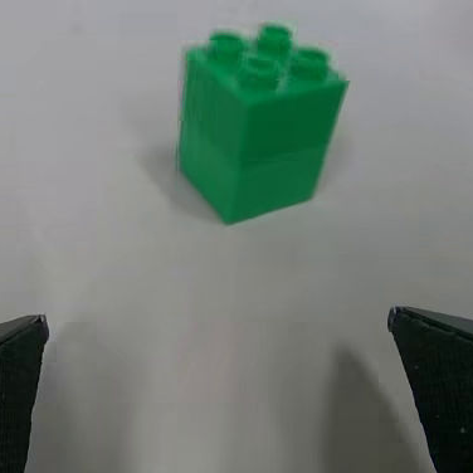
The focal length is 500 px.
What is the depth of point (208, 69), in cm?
13.1
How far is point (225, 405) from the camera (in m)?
0.105
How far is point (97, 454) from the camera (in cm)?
9.6
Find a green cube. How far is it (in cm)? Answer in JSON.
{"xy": [262, 97], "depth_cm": 12.4}
